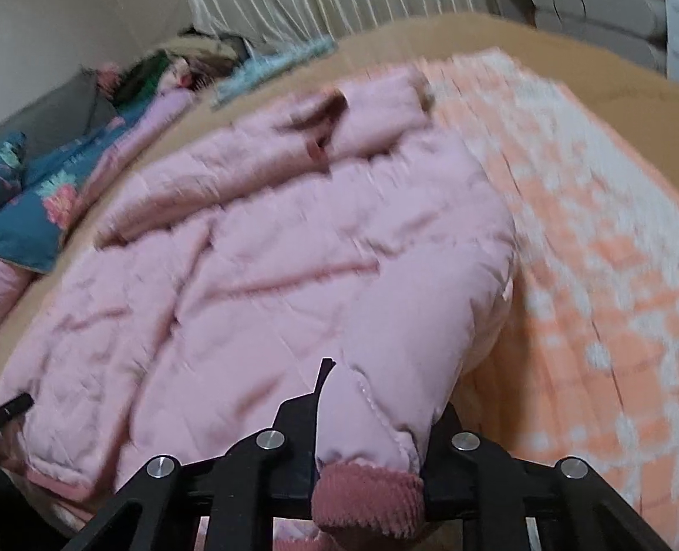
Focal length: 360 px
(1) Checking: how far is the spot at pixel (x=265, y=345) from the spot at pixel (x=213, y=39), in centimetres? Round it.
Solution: 268
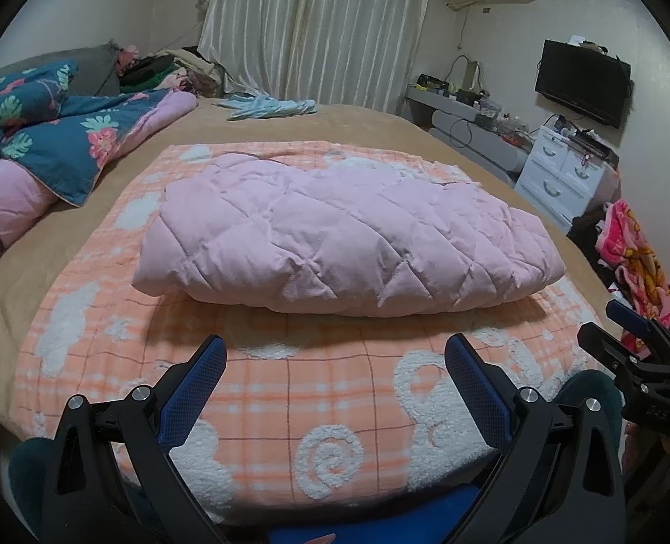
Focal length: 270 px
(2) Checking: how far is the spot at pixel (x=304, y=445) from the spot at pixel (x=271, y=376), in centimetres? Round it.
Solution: 7
